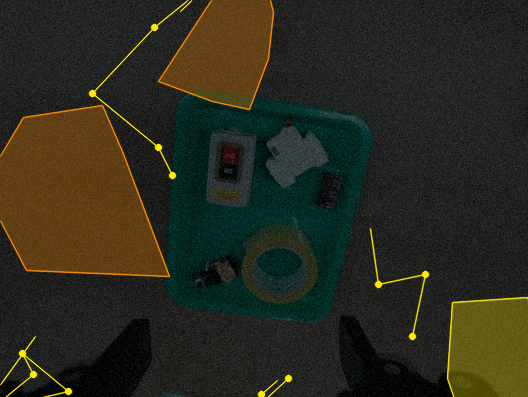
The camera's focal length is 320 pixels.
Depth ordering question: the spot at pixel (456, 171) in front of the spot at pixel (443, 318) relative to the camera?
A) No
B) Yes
B
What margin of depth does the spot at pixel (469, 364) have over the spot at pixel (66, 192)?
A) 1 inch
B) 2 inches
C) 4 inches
C
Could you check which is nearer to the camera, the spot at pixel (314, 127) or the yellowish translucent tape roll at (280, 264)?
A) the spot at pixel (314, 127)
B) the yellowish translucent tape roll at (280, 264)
A
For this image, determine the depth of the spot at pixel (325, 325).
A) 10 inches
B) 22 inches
B
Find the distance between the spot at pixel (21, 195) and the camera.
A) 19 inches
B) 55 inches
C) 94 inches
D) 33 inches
A
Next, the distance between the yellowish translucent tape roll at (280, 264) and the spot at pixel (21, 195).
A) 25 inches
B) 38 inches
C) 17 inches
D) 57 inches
C
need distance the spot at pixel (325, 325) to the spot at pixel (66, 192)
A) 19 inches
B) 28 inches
A
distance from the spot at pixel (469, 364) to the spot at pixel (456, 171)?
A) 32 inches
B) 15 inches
B
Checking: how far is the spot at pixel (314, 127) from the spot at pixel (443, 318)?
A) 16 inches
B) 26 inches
A
